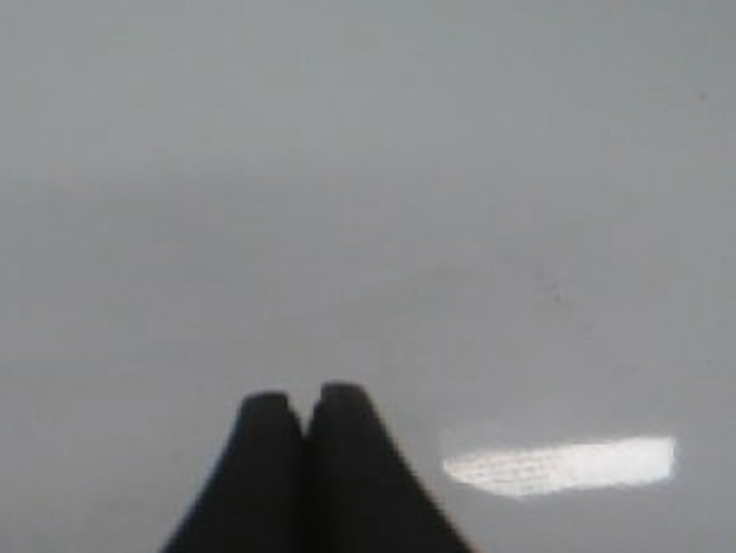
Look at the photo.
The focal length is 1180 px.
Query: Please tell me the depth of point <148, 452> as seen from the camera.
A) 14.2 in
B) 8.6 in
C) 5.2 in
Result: B) 8.6 in
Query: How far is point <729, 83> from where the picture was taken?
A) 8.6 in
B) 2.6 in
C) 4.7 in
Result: A) 8.6 in
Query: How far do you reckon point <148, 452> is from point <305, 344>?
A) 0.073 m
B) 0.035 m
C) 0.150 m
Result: B) 0.035 m
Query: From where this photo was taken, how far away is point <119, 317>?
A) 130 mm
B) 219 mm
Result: B) 219 mm
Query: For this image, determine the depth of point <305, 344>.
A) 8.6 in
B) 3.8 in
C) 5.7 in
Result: A) 8.6 in
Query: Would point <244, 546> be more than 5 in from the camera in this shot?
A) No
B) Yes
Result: A) No
